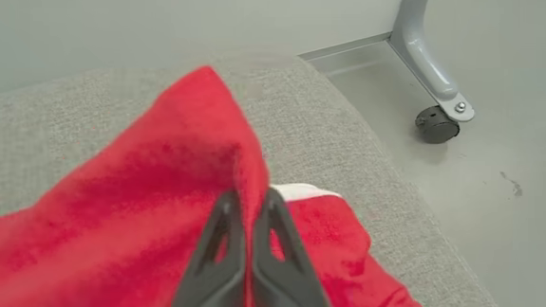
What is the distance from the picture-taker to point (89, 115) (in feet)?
0.943

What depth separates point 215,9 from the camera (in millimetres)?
634

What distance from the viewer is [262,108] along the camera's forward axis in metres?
0.312

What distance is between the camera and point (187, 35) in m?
0.621

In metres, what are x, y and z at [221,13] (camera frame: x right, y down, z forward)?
(-0.071, -0.191, 0.641)

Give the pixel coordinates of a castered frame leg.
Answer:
(436, 109)

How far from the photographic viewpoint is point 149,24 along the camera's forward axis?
1.992 feet

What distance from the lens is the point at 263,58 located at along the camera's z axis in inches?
13.82

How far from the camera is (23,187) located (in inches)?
9.67

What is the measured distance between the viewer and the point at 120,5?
0.570 m
